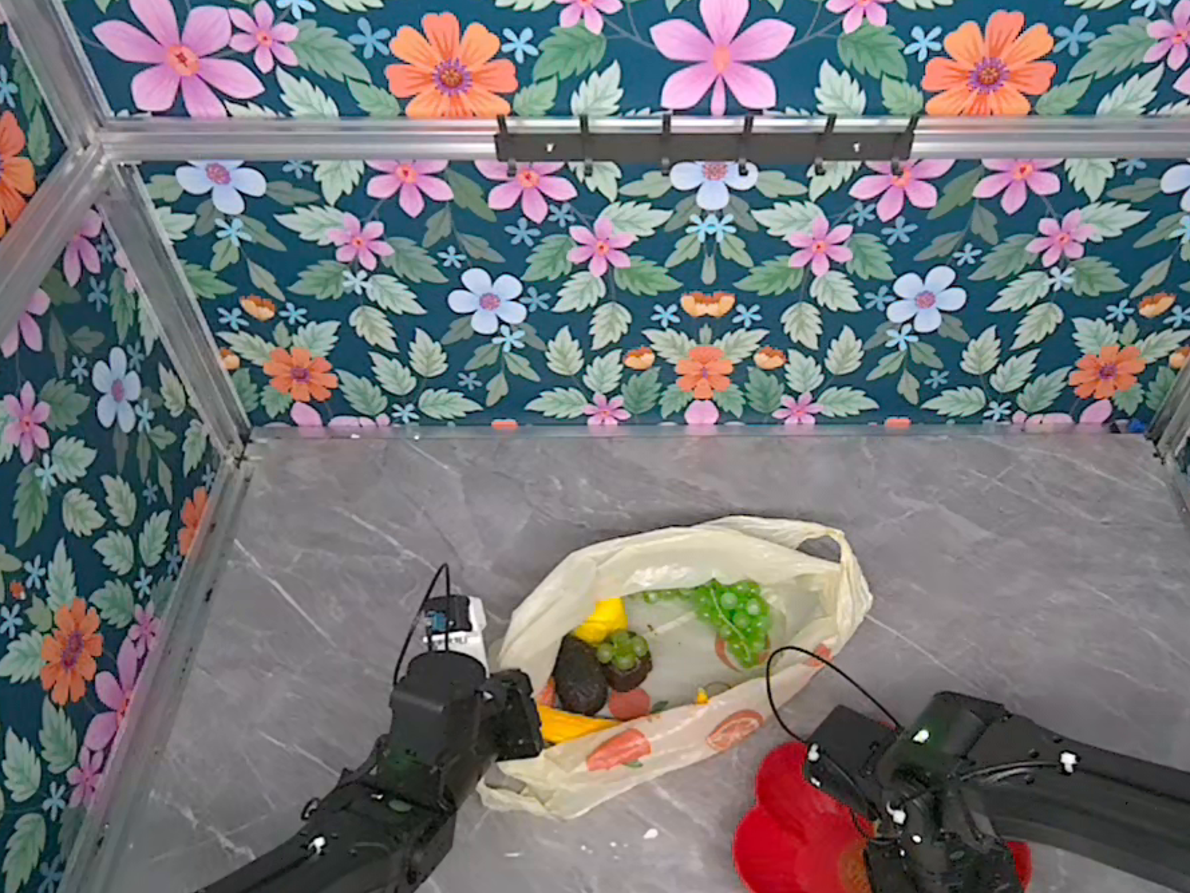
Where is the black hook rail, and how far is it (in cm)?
(668, 146), 93.9 cm
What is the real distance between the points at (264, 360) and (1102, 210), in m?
0.97
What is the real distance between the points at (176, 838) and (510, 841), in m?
0.31
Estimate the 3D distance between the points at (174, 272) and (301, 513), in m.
0.30
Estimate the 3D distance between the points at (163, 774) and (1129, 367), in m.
1.17
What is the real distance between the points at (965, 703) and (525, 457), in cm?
70.6
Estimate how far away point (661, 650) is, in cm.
103.8
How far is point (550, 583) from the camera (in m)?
0.92
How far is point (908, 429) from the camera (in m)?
1.27
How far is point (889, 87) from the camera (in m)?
0.93
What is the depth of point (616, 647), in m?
0.98
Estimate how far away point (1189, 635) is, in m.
1.05
